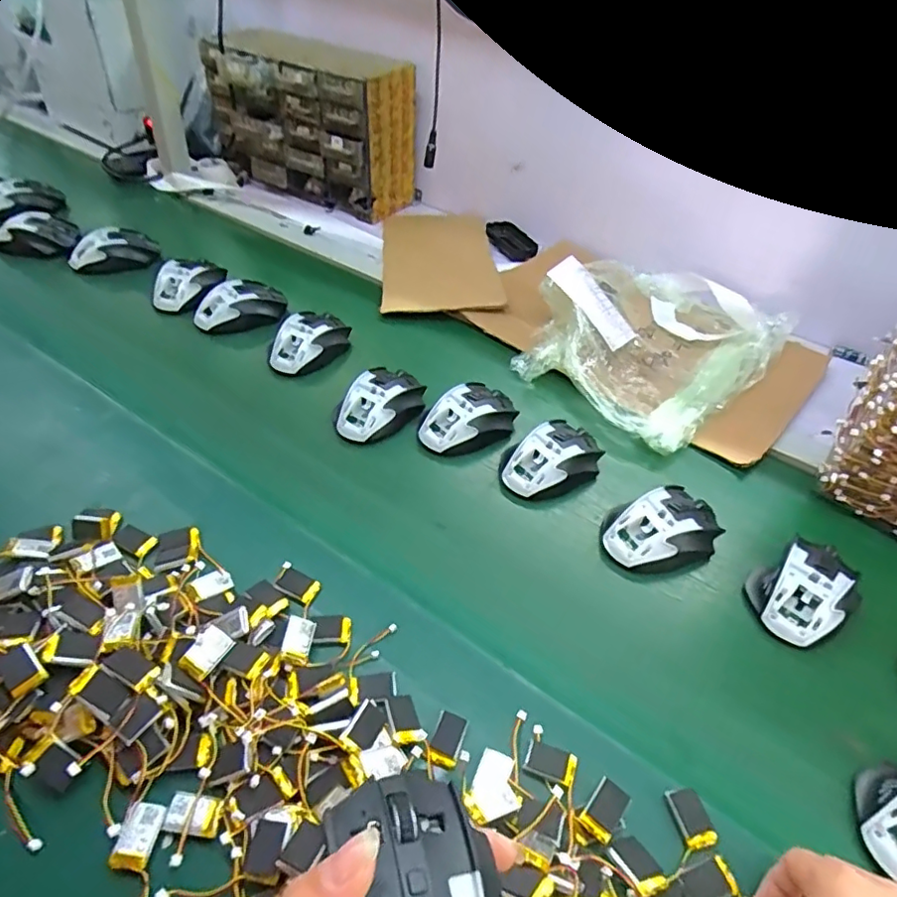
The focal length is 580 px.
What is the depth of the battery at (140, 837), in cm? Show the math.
Opposite edges: (150, 802), (124, 871)
Actual span ≈ 4.2 cm
Apparent span = √((150 − 124)² + (871 − 802)²) = 74 px
Depth = focal length × actual span ÷ apparent span = 580 × 4.2 ÷ 74 = 32.9 cm
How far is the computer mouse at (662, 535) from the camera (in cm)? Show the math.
Opposite edges: (599, 529), (724, 530)
Actual span ≈ 11.5 cm
Apparent span = √((724 − 599)² + (530 − 529)²) = 125 px
Depth = focal length × actual span ÷ apparent span = 580 × 11.5 ÷ 125 = 53.4 cm
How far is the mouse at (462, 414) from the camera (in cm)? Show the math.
Opposite edges: (417, 439), (509, 398)
Actual span ≈ 10.8 cm
Apparent span = √((509 − 417)² + (439 − 398)²) = 101 px
Depth = focal length × actual span ÷ apparent span = 580 × 10.8 ÷ 101 = 62.0 cm
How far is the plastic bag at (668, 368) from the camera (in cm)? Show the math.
Opposite edges: (541, 281), (754, 385)
Actual span ≈ 30.6 cm
Apparent span = √((754 − 541)² + (385 − 281)²) = 237 px
Depth = focal length × actual span ÷ apparent span = 580 × 30.6 ÷ 237 = 74.9 cm
